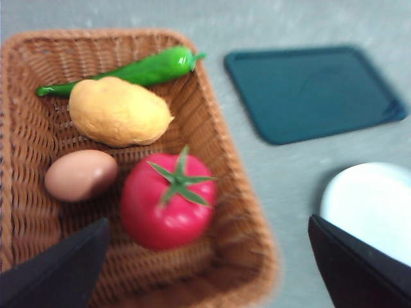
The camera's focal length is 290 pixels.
Give me the depth of the egg at (81, 175). Use millimeters. Answer: Depth: 250 mm.
Depth estimate for the red tomato at (168, 207), please. Use millimeters. Answer: Close to 220 mm.
What gripper opening do I need for the egg at (81, 175), in millimeters? Answer: I'd put it at 42 mm.
